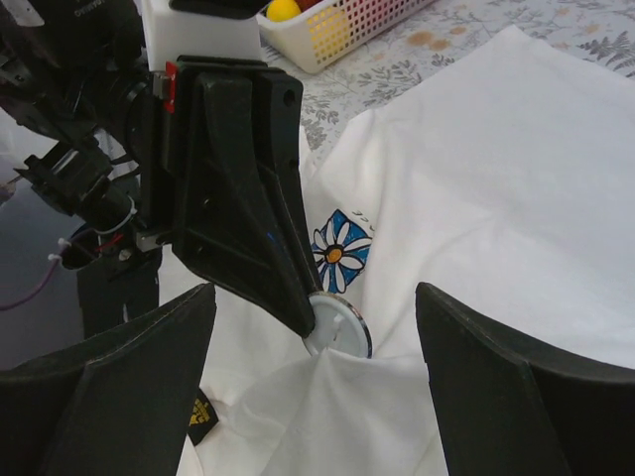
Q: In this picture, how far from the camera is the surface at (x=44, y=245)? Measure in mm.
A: 586 mm
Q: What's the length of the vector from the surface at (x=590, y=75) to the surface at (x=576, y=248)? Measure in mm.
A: 238 mm
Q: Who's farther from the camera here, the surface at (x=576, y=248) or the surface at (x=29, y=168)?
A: the surface at (x=29, y=168)
